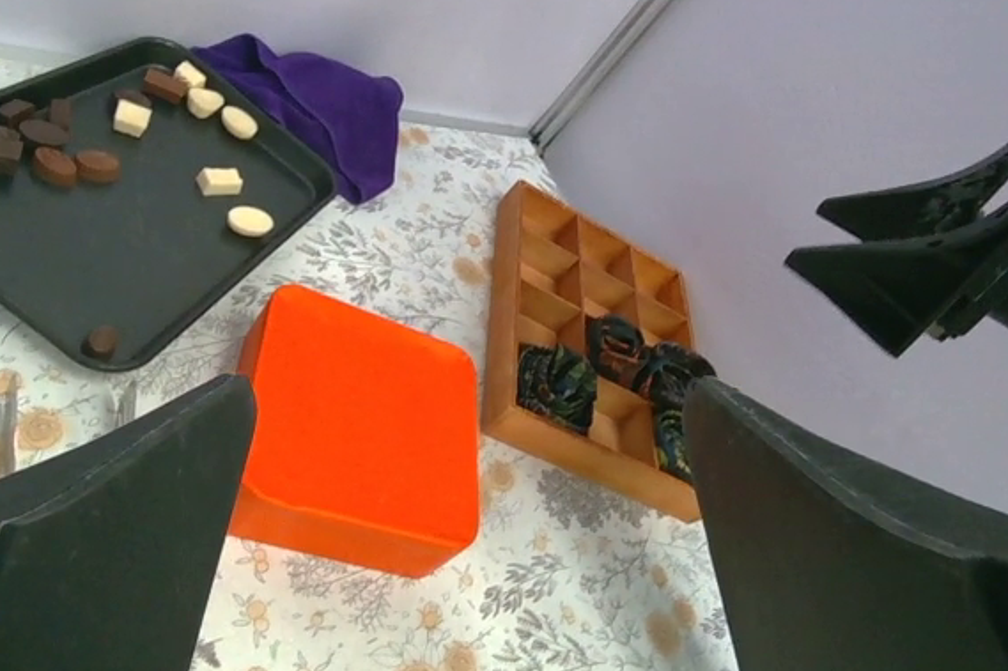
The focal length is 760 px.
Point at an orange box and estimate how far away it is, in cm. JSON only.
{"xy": [358, 480], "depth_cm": 52.7}
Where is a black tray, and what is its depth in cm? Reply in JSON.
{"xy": [119, 254], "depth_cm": 60.0}
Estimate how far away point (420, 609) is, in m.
0.564
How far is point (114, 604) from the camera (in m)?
0.094
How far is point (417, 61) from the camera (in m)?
0.932
